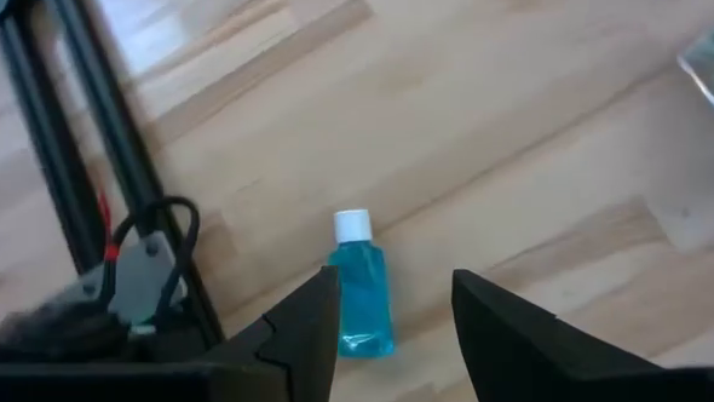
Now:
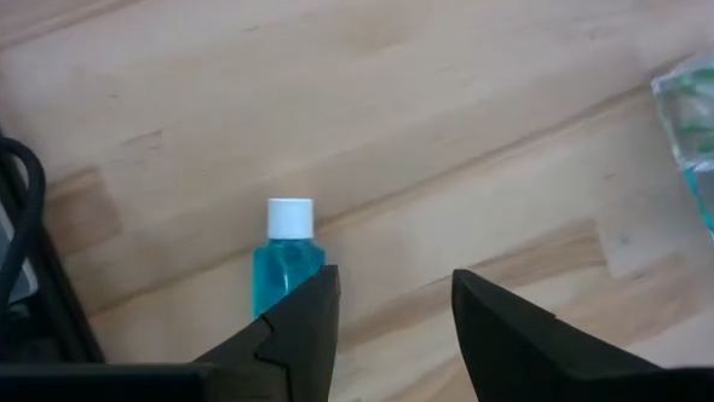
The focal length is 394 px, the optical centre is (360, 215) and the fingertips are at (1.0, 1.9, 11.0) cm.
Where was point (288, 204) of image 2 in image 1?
[349, 214]
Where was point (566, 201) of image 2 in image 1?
[607, 182]
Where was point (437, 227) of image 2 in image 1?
[483, 219]
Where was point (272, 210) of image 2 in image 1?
[337, 220]
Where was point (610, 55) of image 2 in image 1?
[622, 45]
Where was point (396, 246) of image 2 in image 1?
[449, 240]
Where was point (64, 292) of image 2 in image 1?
[204, 300]
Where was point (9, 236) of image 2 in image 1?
[172, 262]
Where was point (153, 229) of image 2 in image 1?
[259, 248]
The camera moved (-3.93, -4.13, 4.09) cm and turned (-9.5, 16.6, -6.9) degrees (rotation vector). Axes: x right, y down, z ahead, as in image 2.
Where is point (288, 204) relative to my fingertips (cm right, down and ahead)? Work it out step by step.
In image 1: (349, 214)
Lens distortion: small
With the camera's turn undone = (349, 214) rotated by (9.5, -16.6, 6.9) degrees = (234, 137)
Parallax in y = 137 - 204 = -67 px
Pixels from centre = 137 - 215 = -78 px
Depth = (focal length * move down - pixels from centre * move ahead) / parallax = (394 * (-4.13) - (-78) * 4.09) / (-67) = (-1627.22 - (-319.02)) / (-67) = -1308.2 / (-67) = 19.5 cm
Right of the camera = (x - centre x) * depth / focal length = (288 - 360) * 19.5 / 394 = -3.6 cm
Down from the camera = (y - centre y) * depth / focal length = (204 - 215) * 19.5 / 394 = -0.5 cm
From the fingertips = (right, down, depth) - fingertips = (-3.6, -0.5, 19.5) - (1.0, 1.9, 11.0) = (-4.6, -2.4, 8.5) cm
Between the fingers? no
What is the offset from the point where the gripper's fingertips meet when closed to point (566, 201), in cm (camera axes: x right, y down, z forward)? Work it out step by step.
In image 1: (607, 182)
Lens distortion: small
With the camera's turn undone = (607, 182) rotated by (9.5, -16.6, 6.9) degrees = (478, 144)
Parallax in x = 478 - 566 = -88 px
Pixels from centre = 478 - 360 = 118 px
Depth = (focal length * move right - pixels from centre * move ahead) / parallax = (394 * (-3.93) - 118 * 4.09) / (-88) = (-1548.42 - 482.62) / (-88) = -2031.04 / (-88) = 23.1 cm
Right of the camera = (x - centre x) * depth / focal length = (566 - 360) * 23.1 / 394 = 12.1 cm
Down from the camera = (y - centre y) * depth / focal length = (201 - 215) * 23.1 / 394 = -0.8 cm
From the fingertips = (right, down, depth) - fingertips = (12.1, -0.8, 23.1) - (1.0, 1.9, 11.0) = (11.1, -2.7, 12.1) cm
Between the fingers? no
